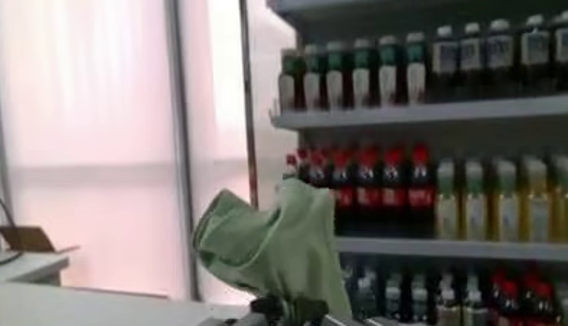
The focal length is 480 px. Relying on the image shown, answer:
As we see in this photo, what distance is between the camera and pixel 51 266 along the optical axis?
1026mm

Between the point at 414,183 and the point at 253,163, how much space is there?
438mm

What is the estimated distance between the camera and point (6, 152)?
2578 millimetres

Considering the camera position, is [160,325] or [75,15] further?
[75,15]

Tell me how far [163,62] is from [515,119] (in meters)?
1.473

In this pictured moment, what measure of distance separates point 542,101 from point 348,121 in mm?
473

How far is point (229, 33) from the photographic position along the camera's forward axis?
205.8 cm

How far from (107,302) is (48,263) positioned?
0.383 metres

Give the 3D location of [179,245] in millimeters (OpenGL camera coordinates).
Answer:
(-504, -398, -2244)

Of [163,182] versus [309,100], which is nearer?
[309,100]

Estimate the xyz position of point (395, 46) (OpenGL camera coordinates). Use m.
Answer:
(0.296, 0.308, -1.305)

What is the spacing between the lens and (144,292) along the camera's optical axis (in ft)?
7.697

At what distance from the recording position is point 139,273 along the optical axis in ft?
7.687

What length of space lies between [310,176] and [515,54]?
0.610m

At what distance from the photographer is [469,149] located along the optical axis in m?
1.531

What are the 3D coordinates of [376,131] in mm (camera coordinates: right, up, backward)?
(307, 101, -1611)

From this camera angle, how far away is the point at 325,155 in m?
1.490

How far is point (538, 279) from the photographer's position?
127.4cm

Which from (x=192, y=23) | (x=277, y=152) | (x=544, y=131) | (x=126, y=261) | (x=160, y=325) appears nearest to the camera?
(x=160, y=325)

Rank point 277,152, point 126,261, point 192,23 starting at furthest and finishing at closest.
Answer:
point 126,261, point 192,23, point 277,152

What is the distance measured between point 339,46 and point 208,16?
93.1cm

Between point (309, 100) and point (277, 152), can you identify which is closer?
point (309, 100)

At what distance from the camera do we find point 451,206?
4.130ft
